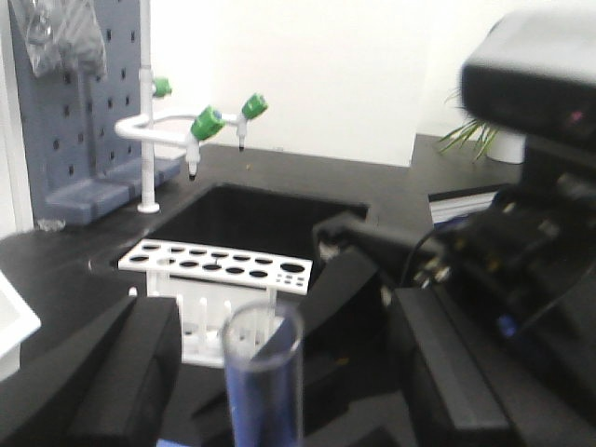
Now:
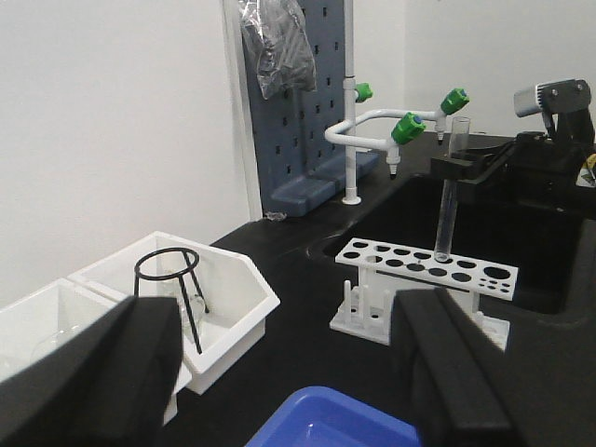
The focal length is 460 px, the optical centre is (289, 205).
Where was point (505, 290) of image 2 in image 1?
[299, 284]
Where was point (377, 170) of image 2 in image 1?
[179, 178]
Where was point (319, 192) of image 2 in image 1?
[109, 197]
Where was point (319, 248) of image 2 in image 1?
[105, 259]
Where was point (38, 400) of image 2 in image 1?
on the gripper
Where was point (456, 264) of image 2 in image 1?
[254, 262]
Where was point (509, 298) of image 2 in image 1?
[304, 292]
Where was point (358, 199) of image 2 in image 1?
[157, 207]
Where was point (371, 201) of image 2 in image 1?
[170, 209]
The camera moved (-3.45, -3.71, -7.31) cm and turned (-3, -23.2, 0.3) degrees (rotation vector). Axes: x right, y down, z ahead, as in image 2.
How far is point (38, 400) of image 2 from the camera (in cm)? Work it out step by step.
Match in image 1: it moves with the camera, so can't triangulate
Depth by eye ≈ 7.4 cm
